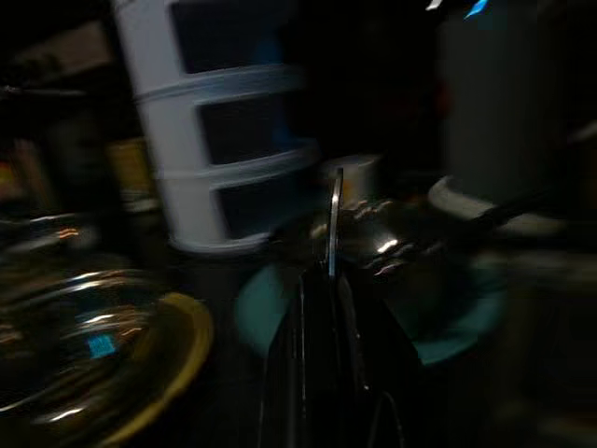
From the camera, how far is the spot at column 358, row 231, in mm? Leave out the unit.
345
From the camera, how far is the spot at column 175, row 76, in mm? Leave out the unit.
436
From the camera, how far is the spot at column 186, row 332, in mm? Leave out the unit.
300
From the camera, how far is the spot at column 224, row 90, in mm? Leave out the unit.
437
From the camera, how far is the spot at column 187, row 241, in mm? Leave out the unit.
516
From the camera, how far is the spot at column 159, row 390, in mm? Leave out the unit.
248
